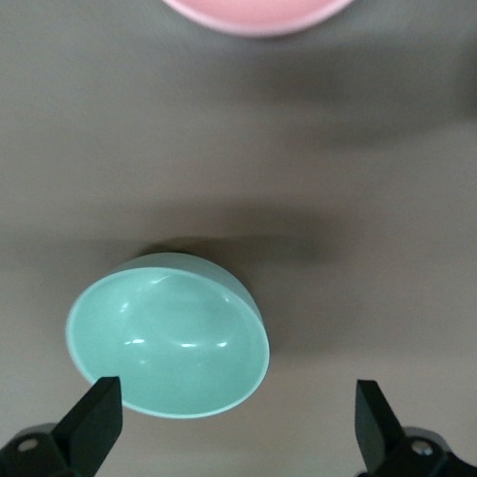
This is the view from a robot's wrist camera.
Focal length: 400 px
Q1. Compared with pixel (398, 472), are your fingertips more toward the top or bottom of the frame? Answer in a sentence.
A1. The fingertips are closer to the top edge than pixel (398, 472).

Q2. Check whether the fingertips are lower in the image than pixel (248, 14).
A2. Yes.

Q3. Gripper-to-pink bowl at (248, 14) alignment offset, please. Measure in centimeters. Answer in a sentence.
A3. Before approaching the pink bowl at (248, 14), the arm must first move 0.2 cm right and 16.7 cm up.

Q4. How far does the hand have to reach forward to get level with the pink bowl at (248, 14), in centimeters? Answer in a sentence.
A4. For the fingertips to be even with the pink bowl at (248, 14), the arm must advance 5.1 cm.

